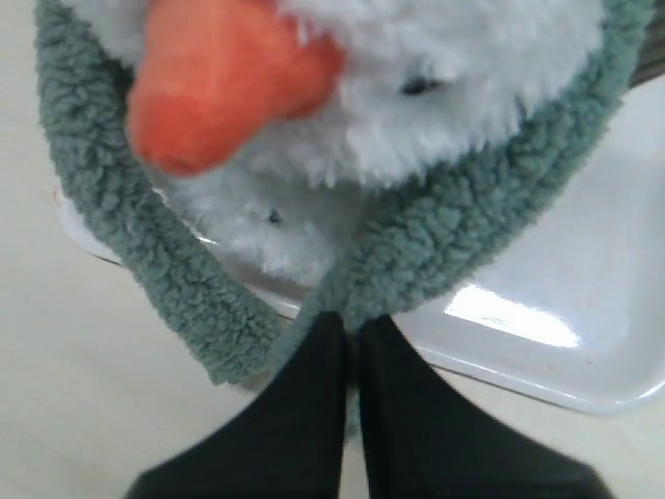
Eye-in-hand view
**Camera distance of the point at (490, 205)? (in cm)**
10.5

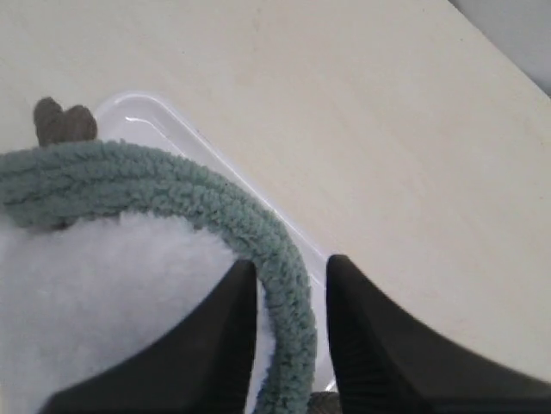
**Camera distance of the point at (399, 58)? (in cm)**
39.3

